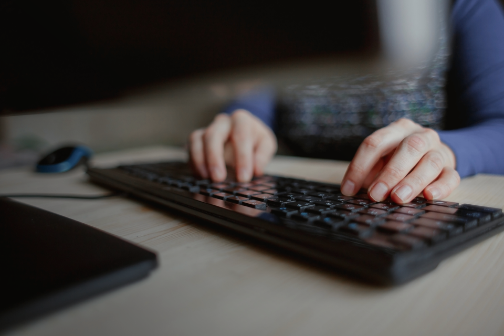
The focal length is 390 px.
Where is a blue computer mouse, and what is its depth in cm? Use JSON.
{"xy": [64, 159], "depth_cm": 55.5}
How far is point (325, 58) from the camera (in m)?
0.340
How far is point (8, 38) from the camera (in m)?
0.375
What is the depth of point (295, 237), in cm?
23.3
